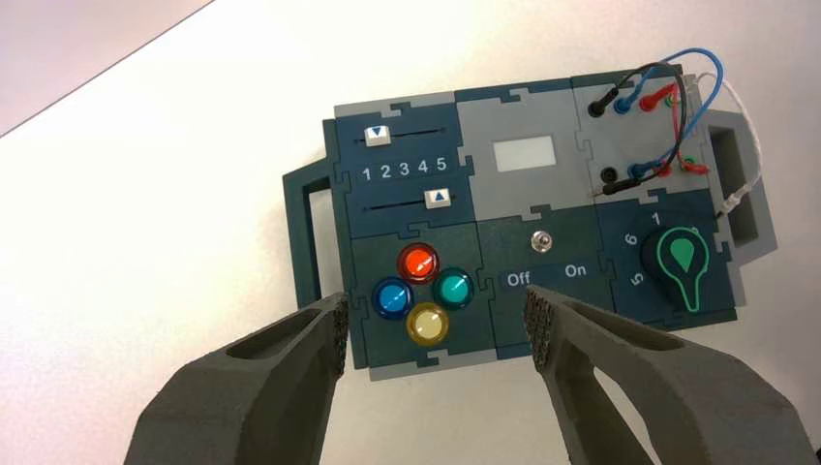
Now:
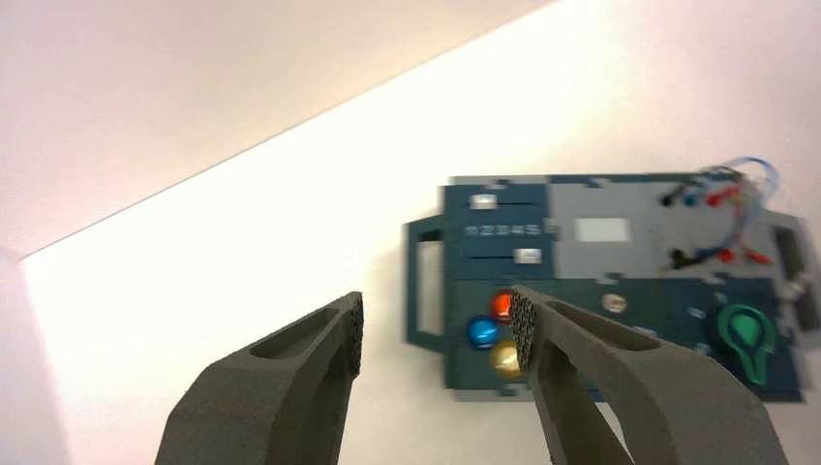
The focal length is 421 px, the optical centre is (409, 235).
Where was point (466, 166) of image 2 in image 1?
[362, 86]
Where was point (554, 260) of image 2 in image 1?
[469, 199]
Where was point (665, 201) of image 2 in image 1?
[594, 110]
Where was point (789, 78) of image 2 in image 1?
out of view
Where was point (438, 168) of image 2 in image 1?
[328, 92]
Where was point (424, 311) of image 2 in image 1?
[333, 270]
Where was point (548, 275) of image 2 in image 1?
[464, 218]
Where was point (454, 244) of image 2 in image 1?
[349, 193]
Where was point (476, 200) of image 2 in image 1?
[372, 133]
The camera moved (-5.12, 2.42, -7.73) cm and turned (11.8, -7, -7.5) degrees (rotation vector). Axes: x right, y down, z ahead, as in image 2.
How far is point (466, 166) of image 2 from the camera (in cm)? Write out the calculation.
In image 1: (362, 86)
Lens distortion: small
With the camera's turn undone = (362, 86) rotated by (-11.8, 7, 7.5) degrees = (428, 177)
Parallax in x = 428 - 466 = -38 px
Pixels from centre = 428 - 409 = 19 px
Depth = (focal length * move right - pixels from centre * move ahead) / parallax = (421 * (-5.12) - 19 * (-7.73)) / (-38) = (-2155.52 - (-146.87)) / (-38) = -2008.65 / (-38) = 52.9 cm
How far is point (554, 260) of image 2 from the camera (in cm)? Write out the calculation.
In image 1: (469, 199)
Lens distortion: small
With the camera's turn undone = (469, 199) rotated by (-11.8, 7, 7.5) degrees = (522, 298)
Parallax in y = 298 - 260 = 38 px
Pixels from centre = 298 - 235 = 63 px
Depth = (focal length * move down - pixels from centre * move ahead) / parallax = (421 * 2.42 - 63 * (-7.73)) / 38 = (1018.82 - (-486.99)) / 38 = 1505.81 / 38 = 39.6 cm
